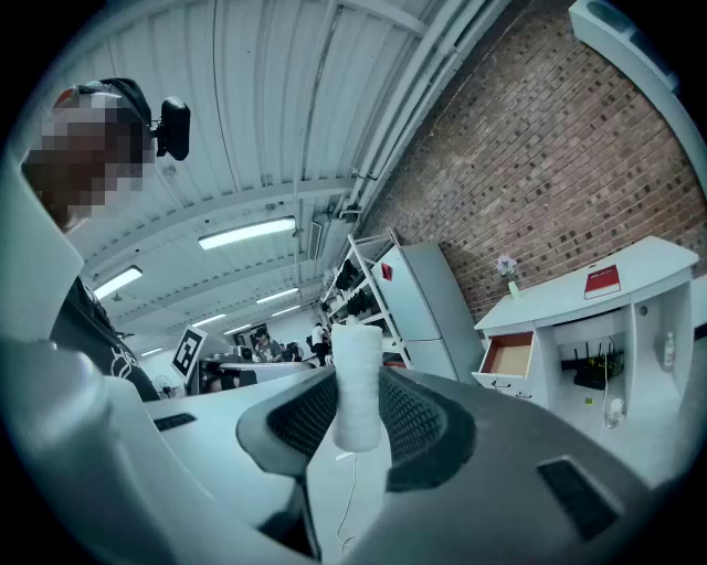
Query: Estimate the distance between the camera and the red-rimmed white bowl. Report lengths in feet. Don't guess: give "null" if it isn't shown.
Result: null
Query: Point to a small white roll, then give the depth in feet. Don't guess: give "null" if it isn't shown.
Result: [359, 381], 0.3 feet
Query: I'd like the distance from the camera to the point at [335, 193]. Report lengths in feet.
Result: Approximately 7.3 feet
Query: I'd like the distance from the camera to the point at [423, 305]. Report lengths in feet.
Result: Approximately 4.4 feet
